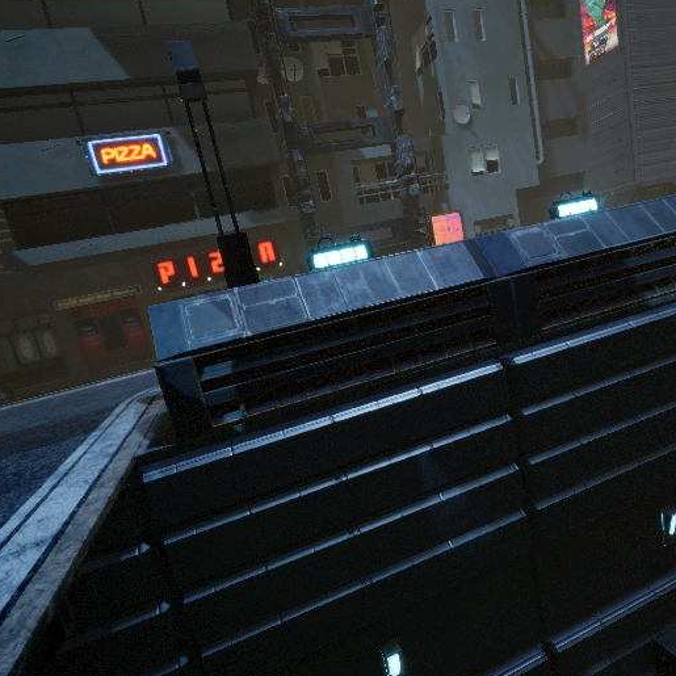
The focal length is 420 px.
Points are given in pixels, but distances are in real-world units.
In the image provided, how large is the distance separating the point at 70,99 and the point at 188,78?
8160 mm

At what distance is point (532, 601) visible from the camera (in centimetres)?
791

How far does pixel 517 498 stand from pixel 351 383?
3.74 metres

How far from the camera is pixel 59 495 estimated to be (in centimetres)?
525

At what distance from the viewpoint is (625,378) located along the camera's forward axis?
25.3ft

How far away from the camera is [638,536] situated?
8.51 m

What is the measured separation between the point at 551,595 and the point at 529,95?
2392 centimetres

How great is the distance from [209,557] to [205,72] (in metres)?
14.6

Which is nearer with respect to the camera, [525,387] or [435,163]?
[525,387]

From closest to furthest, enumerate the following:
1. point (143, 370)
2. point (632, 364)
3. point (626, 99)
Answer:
point (632, 364) → point (143, 370) → point (626, 99)

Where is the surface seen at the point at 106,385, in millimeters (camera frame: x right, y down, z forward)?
(-7205, 1500, 13591)

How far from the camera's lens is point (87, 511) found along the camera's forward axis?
4561mm

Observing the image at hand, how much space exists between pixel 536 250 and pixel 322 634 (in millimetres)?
7619

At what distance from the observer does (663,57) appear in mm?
20733

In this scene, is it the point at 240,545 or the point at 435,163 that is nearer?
the point at 240,545

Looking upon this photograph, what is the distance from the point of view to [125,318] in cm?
1722

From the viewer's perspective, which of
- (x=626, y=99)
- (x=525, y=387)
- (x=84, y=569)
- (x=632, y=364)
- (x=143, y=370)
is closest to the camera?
(x=84, y=569)

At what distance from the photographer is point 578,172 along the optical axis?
2379cm

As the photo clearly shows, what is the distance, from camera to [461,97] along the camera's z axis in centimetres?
1977

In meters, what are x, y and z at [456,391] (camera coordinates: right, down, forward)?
(1.96, 0.89, 6.80)

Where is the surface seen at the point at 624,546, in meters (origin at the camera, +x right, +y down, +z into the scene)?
(6.05, 4.40, 8.42)

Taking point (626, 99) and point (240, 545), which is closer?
point (240, 545)

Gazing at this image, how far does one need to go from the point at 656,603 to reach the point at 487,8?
23.9m
